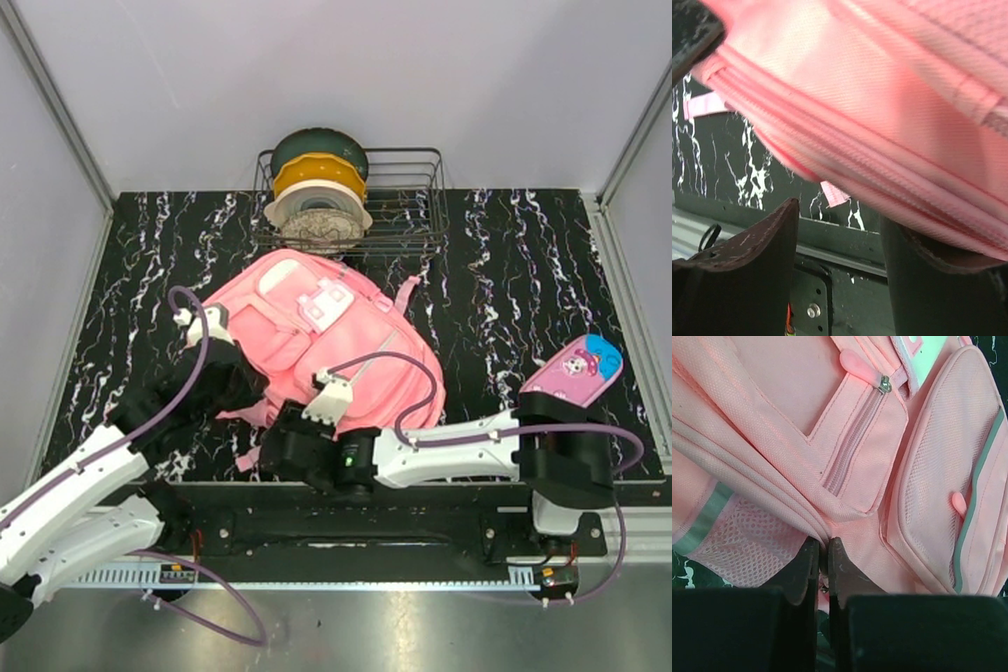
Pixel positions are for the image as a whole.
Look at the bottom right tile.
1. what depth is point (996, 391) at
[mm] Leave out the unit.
283
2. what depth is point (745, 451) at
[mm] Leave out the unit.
115
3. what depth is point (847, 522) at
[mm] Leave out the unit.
166
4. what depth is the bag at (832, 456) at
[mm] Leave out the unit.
159
